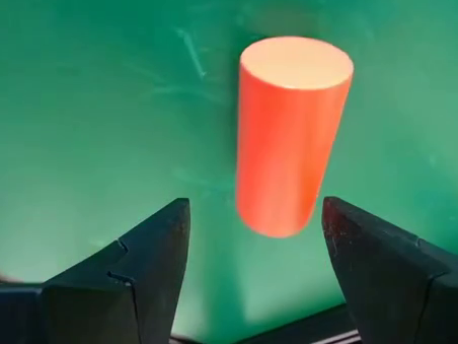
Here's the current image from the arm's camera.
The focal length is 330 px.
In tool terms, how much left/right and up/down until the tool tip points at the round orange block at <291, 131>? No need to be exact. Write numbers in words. Right: six millimetres and up: twenty-nine millimetres
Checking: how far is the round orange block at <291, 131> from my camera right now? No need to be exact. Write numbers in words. Ninety-five millimetres
